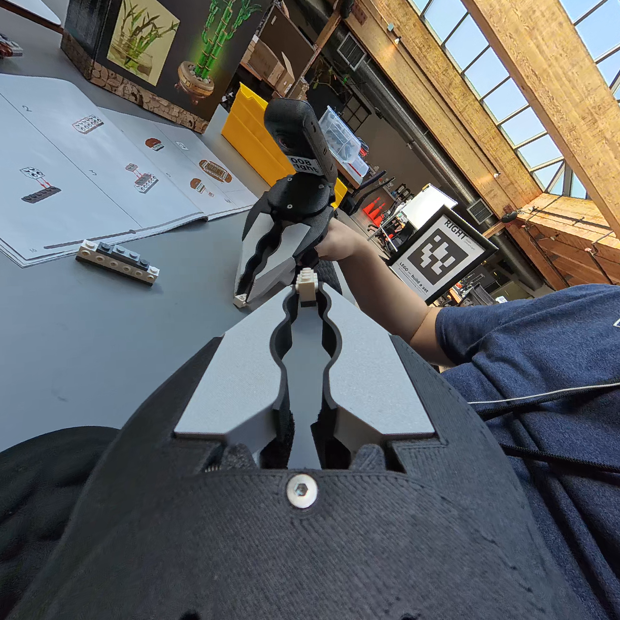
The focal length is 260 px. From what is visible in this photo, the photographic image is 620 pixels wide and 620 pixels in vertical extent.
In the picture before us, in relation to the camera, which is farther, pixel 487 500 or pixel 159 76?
pixel 159 76

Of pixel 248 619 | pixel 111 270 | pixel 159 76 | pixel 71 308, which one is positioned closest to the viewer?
pixel 248 619

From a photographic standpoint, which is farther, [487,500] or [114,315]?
[114,315]

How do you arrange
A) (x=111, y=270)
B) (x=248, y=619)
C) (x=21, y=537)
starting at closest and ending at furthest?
(x=248, y=619)
(x=21, y=537)
(x=111, y=270)

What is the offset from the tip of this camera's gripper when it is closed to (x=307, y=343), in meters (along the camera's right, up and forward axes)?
(-0.003, -0.054, 0.161)

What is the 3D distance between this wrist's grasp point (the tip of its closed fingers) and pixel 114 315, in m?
0.132

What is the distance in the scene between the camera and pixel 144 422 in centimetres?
6.7

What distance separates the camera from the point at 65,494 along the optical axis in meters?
0.100

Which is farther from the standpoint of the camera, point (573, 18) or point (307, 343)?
point (573, 18)

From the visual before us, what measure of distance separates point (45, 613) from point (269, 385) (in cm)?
5.3

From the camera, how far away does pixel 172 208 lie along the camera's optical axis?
277 millimetres

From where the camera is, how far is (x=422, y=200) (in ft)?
13.745

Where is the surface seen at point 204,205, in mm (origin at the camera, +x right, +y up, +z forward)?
(-137, 136, 337)

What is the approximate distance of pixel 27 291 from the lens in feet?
0.482

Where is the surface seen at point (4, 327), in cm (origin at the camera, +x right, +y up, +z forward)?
(-15.4, -0.9, 13.1)

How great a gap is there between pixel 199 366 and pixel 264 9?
1.848ft

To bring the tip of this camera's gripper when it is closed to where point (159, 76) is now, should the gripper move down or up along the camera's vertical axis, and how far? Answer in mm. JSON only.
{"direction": "up", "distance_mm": 316}

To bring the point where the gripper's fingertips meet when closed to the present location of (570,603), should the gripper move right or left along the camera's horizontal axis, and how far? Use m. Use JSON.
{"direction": "right", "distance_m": 0.041}

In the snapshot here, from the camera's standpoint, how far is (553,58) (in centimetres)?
311.5

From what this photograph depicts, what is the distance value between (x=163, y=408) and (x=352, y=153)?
7.426ft

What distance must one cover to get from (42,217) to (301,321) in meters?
0.245

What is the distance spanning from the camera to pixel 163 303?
0.673 ft

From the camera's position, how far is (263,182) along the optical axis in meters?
0.577

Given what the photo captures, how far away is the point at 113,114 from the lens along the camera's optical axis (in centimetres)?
31.8

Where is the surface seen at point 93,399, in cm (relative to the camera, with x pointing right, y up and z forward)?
(-11.5, -4.8, 13.8)

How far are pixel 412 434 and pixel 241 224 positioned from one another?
14.85 inches

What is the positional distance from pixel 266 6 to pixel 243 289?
1.479ft
